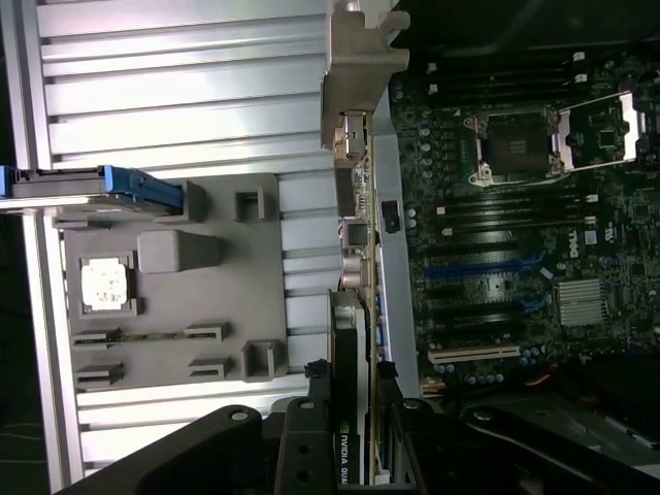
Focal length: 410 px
What's the depth of the spot at (135, 274) in this frame? (Unit: centimetres) Approximately 41.2 cm.
How much is the distance from the spot at (176, 409) to the spot at (306, 240)? (Unit: centimetres) Approximately 22.4 cm.
Depth to the spot at (427, 320), please. (Unit: centimetres) Approximately 40.3 cm.
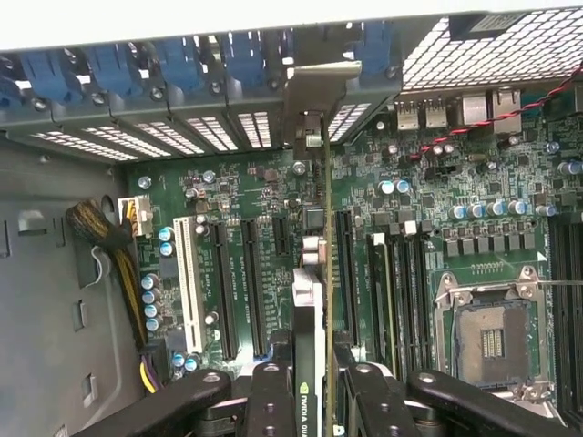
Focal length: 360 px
What's the depth of the spot at (173, 207) in this frame? (Unit: centimetres) Approximately 23.5 cm.
How much is the distance from the spot at (69, 310) to the spot at (138, 242)? (Unit: centimetres) Approximately 7.2 cm.
Depth to the spot at (434, 223), please. (Unit: centimetres) Approximately 24.0 cm.
